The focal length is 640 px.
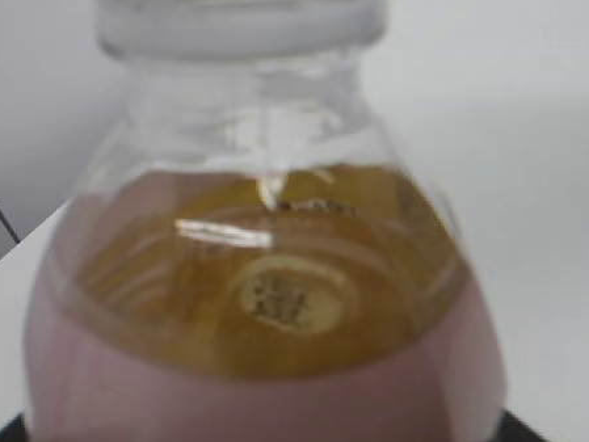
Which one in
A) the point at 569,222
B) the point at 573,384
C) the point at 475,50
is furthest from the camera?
the point at 475,50

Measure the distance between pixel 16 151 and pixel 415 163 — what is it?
0.335 m

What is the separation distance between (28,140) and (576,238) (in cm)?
42.7

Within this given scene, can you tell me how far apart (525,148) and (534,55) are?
109 millimetres

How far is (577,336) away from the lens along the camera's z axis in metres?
0.259

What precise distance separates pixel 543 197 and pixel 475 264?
0.055 metres

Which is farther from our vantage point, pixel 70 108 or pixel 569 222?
pixel 70 108

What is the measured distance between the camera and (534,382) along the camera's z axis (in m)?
0.248

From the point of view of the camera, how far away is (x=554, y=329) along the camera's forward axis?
264 millimetres

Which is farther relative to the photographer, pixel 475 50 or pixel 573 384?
pixel 475 50

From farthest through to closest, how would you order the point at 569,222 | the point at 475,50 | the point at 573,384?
1. the point at 475,50
2. the point at 569,222
3. the point at 573,384

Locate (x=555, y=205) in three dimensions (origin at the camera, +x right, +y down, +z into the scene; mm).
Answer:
(124, -8, 321)

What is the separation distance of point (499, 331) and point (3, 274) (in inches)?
12.10

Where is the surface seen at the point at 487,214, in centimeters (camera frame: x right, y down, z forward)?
(9.5, -0.3, 32.9)

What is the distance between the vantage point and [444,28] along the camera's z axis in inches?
20.38

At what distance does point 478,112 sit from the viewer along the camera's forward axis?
406 millimetres

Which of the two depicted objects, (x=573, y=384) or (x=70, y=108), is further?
(x=70, y=108)

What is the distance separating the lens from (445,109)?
42.0 centimetres

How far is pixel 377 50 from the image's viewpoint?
522 millimetres

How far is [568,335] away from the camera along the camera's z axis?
0.854 feet

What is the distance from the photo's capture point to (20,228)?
1.760ft

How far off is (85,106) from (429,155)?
335mm

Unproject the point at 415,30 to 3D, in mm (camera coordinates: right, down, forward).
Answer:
(97, -153, 530)
